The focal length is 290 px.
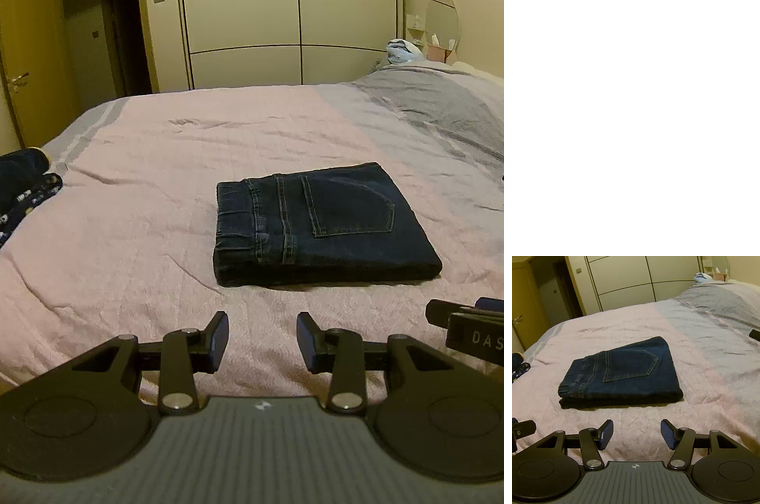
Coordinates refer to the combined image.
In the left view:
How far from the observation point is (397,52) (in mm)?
1461

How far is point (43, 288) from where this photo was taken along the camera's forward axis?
0.344 metres

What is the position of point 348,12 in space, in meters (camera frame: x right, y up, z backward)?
(0.762, 1.931, -1.637)

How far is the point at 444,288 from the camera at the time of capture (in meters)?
0.307

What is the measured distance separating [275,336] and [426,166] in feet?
1.814

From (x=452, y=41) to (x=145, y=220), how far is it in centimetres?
217.8

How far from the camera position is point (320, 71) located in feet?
6.563

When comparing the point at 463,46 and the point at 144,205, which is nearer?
the point at 144,205

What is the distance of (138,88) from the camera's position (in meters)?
3.093

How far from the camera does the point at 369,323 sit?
271 mm

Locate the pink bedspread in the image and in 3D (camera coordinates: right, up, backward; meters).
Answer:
[133, 193], at (-0.246, 0.119, -0.550)

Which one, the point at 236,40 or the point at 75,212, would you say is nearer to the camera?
the point at 75,212

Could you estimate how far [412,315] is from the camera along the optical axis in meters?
0.271

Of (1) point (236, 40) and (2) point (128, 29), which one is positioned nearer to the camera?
(1) point (236, 40)

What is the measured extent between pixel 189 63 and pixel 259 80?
60.0 cm

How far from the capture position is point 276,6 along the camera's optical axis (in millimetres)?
1636

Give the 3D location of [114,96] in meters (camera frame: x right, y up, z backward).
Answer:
(-1.746, 1.939, -2.962)

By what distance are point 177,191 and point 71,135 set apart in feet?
2.606
